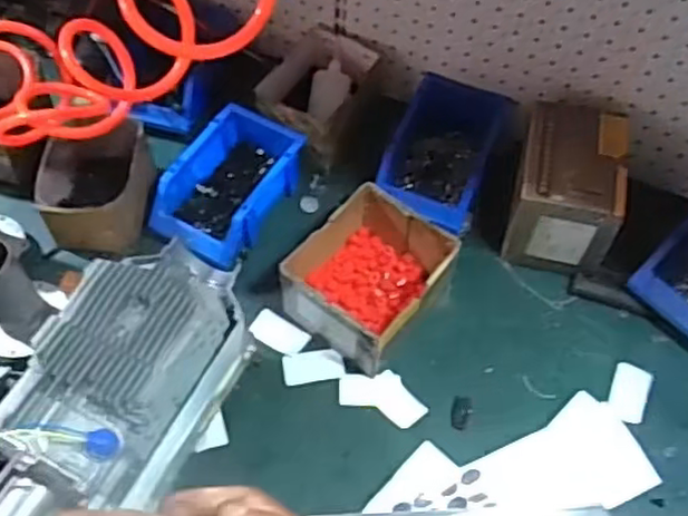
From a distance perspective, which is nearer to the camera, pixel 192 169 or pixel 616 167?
pixel 616 167

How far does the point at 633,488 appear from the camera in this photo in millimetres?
752

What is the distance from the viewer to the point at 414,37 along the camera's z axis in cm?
91.2

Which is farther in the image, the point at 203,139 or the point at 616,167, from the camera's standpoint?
the point at 203,139

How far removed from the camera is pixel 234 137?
0.95 meters

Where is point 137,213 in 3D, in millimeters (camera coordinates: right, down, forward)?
(-246, -53, 887)

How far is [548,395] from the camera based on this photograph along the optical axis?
0.81m

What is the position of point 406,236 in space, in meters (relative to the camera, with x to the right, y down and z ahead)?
(0.069, -0.024, 0.835)

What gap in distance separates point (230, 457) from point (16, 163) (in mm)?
452

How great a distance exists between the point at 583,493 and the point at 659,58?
451 mm

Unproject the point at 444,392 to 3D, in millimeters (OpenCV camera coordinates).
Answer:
(108, 145, 812)

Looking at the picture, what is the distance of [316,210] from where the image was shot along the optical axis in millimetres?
938

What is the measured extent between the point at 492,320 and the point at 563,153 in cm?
20.2

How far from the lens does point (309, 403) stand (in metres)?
0.81

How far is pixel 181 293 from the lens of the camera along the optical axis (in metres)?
0.66

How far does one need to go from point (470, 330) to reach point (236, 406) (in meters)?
0.27

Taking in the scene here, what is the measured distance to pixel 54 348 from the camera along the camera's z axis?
63.0 cm

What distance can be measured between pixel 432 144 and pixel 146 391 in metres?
0.52

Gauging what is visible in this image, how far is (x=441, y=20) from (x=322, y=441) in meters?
0.50

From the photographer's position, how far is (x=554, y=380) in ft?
2.70

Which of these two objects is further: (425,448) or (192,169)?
(192,169)
